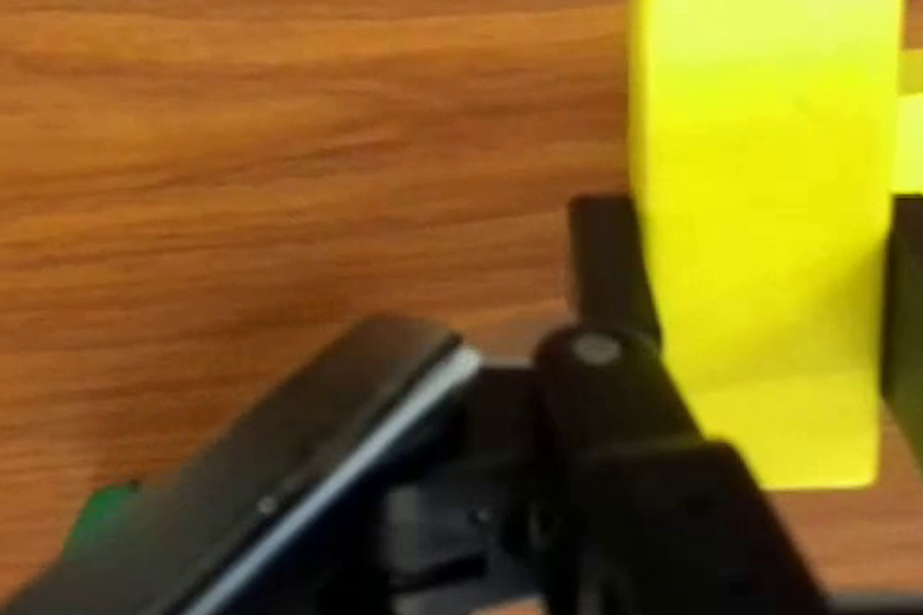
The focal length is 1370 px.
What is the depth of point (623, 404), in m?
0.117
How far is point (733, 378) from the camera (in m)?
0.163
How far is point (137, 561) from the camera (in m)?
0.096
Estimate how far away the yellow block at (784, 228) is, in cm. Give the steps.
Real span ~ 2.9 cm
Opposite edges: (641, 225), (886, 231)
Apparent span = sqrt((886 - 641)**2 + (231 - 225)**2) = 245 px
Distance from the camera = focal length * real span / apparent span = 1370 * 2.9 / 245 = 16.2 cm
